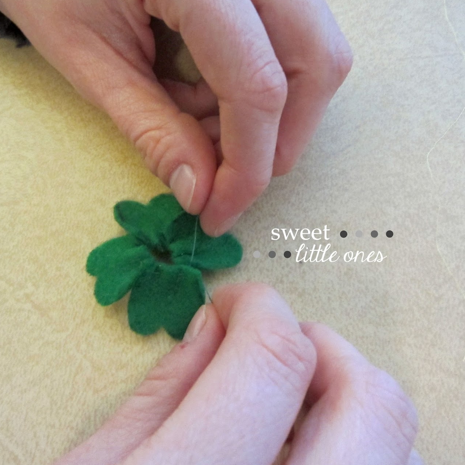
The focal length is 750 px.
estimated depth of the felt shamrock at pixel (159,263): 8.5 inches
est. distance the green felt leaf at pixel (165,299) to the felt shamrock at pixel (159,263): 0.4 inches
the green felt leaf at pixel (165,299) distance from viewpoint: 8.3 inches
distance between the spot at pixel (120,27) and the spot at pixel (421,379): 5.1 inches
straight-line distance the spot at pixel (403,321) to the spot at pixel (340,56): 3.1 inches
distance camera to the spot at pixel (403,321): 8.4 inches
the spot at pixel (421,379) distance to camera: 8.2 inches
